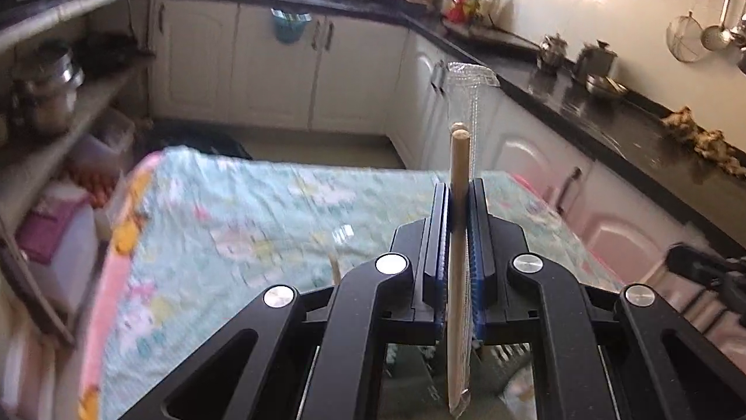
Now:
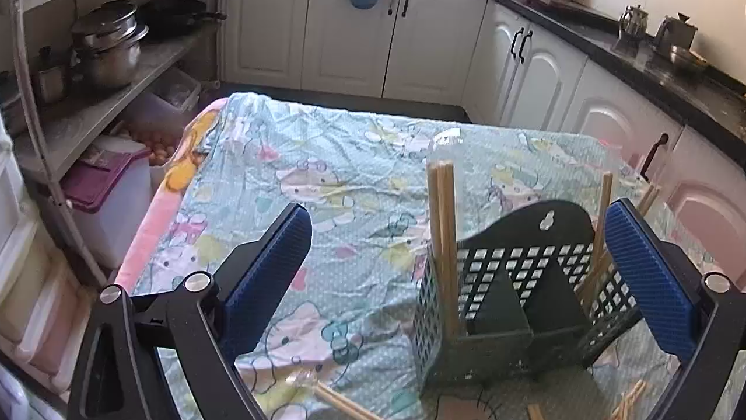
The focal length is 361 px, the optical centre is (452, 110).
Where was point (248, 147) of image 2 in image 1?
[184, 207]
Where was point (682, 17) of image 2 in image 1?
[601, 44]
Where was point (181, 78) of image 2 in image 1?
[116, 118]
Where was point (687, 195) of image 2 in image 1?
[601, 225]
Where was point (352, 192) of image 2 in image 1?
[278, 248]
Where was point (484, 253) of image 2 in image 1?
hidden
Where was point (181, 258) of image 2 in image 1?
[140, 320]
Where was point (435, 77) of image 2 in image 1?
[360, 107]
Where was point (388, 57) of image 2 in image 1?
[313, 90]
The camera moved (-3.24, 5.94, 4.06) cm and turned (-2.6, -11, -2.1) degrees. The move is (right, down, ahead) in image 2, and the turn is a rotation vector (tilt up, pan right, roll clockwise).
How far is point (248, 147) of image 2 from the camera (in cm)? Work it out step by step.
Match in image 1: (184, 207)
Lens distortion: too large to triangulate
Estimated depth ≈ 44.4 cm
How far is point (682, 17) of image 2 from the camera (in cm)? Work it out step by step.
Match in image 1: (601, 44)
Lens distortion: too large to triangulate
Estimated depth ≈ 108.7 cm
